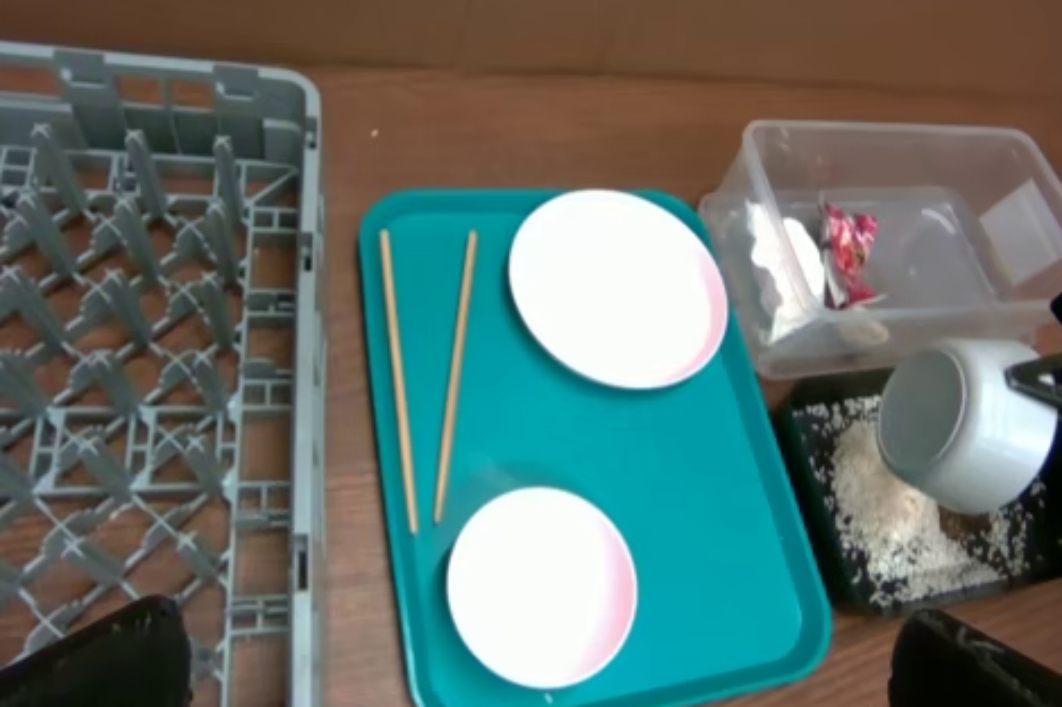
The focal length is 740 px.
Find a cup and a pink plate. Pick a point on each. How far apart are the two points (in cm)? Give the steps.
Cup: at (965, 431), depth ≈ 43.4 cm
Pink plate: at (537, 574), depth ≈ 47.6 cm
Gap in the image plane ≈ 27.1 cm
Depth gap = 47.6 − 43.4 = 4.2 cm
Distance = √(gap in the image plane² + depth gap²) = √(27.1² + 4.2²) = 27.4 cm
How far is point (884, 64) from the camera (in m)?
0.80
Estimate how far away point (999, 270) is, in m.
0.71
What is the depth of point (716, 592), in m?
0.53
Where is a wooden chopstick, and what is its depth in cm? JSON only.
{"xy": [463, 313], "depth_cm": 57.0}
